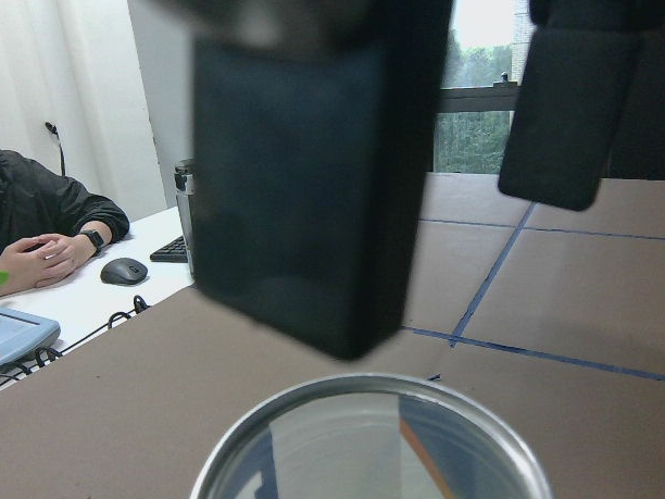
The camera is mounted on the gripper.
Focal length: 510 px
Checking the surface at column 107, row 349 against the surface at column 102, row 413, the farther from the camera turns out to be the surface at column 107, row 349.
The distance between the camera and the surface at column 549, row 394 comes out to 0.456 m.
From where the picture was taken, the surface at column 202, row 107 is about 0.119 m away.
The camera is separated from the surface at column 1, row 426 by 0.473 m.
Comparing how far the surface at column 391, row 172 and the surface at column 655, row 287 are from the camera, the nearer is the surface at column 391, row 172.
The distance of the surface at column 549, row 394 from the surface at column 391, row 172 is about 0.426 m.
